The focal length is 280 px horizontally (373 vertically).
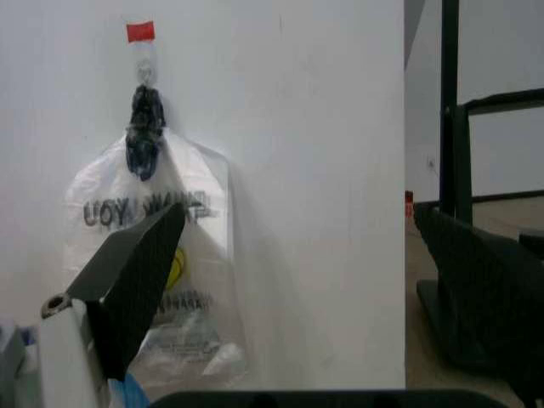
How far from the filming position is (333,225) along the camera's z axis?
1.890ft

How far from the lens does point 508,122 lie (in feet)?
8.252

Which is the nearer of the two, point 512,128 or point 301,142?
point 301,142

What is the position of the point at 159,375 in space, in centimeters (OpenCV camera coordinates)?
(-20.9, 24.1, 51.8)

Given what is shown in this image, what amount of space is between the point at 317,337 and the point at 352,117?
355 mm

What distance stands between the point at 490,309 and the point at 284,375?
0.575 m

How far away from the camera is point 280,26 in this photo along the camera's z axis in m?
0.535

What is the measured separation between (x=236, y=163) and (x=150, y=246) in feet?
1.526

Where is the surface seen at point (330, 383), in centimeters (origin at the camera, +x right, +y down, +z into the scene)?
(13.4, 29.4, 60.4)

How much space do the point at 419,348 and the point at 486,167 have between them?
94.46 inches

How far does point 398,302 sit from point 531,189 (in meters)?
3.013

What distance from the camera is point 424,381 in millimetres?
759

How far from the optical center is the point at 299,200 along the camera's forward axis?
1.858 feet

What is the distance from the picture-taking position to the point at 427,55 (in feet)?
7.456

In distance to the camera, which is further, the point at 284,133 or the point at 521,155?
the point at 521,155

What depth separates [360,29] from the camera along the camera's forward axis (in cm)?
54.7

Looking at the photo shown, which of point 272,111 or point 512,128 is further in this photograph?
point 512,128

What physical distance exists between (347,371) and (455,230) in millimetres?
589

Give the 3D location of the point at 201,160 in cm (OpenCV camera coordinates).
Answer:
(-12.7, -6.3, 51.2)

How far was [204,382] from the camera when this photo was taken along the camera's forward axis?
1.717 ft

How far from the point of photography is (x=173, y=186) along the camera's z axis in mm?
510
